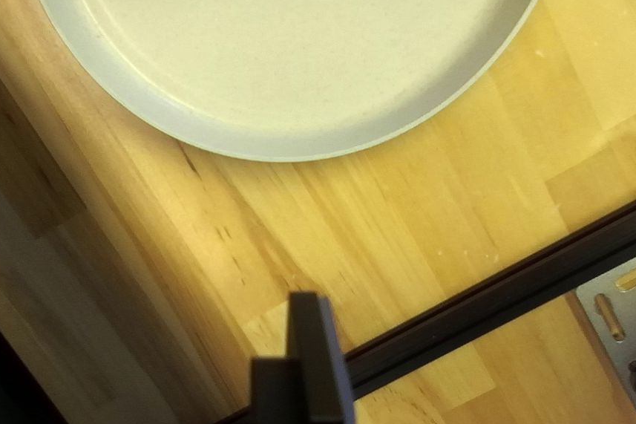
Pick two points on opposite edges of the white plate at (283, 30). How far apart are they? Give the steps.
Physical size ~ 21.2 cm
Opposite edges: (61, 35), (512, 35)
Size in the image = 512 - 61 = 451 px
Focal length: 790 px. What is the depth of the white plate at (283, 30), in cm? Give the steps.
Distance from the camera = focal length * physical size / size in the image = 790 * 21.2 / 451 = 37.1 cm
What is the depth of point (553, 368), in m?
0.436
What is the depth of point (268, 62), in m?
0.388
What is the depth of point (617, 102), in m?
0.387
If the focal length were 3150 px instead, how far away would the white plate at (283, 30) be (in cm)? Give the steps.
Distance from the camera = focal length * physical size / size in the image = 3150 * 21.2 / 451 = 148.1 cm
